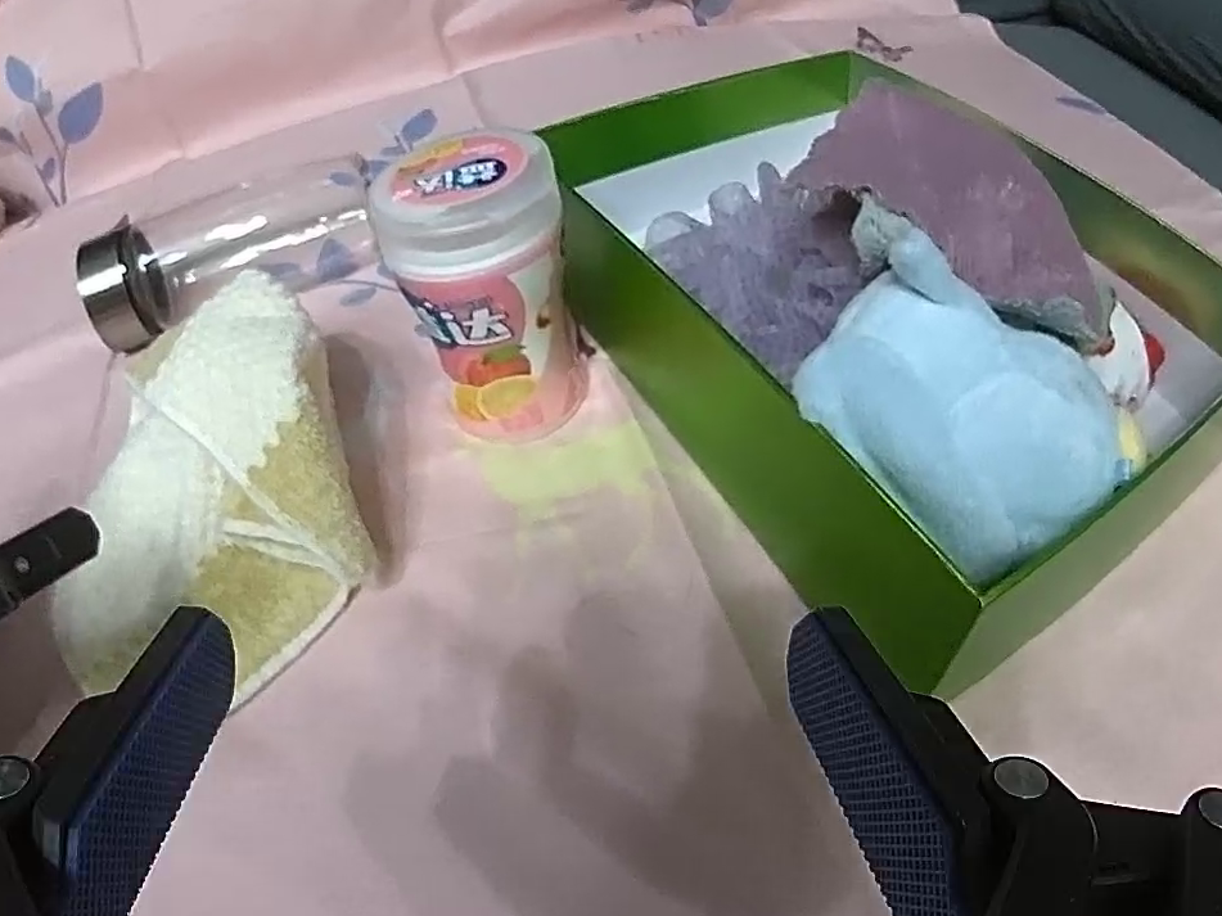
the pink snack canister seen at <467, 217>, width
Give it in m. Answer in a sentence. The pink snack canister seen at <467, 217> is roughly 0.052 m across.
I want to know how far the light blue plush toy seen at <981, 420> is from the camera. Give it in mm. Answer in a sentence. The depth of the light blue plush toy seen at <981, 420> is 175 mm.
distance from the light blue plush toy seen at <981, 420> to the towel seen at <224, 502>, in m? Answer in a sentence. The real-world distance between the light blue plush toy seen at <981, 420> and the towel seen at <224, 502> is approximately 0.246 m.
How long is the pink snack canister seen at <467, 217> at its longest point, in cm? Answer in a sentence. Taking its longest dimension, the pink snack canister seen at <467, 217> measures about 11.8 cm.
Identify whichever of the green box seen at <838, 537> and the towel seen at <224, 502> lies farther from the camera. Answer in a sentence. For the green box seen at <838, 537> versus the towel seen at <224, 502>, the deeper object is the towel.
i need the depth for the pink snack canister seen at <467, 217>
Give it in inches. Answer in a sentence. The pink snack canister seen at <467, 217> lies at roughly 9.5 in from the camera.
